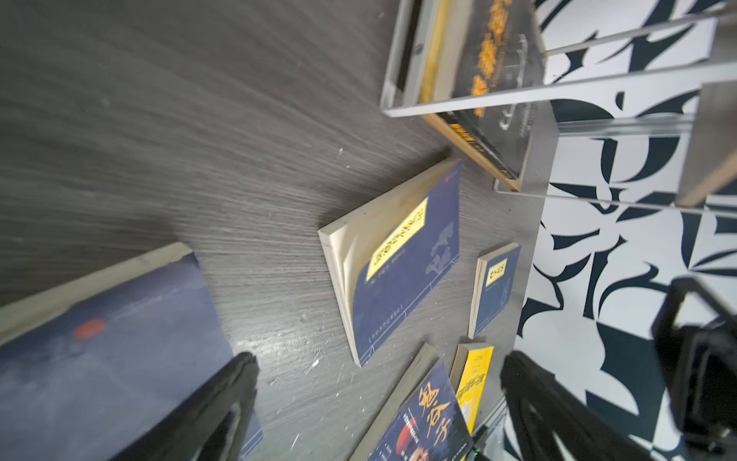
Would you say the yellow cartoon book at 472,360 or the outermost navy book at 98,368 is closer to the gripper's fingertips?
outermost navy book

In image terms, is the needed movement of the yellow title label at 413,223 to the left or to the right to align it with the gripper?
left

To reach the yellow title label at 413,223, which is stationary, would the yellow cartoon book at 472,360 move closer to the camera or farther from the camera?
closer

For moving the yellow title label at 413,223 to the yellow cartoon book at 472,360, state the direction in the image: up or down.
down

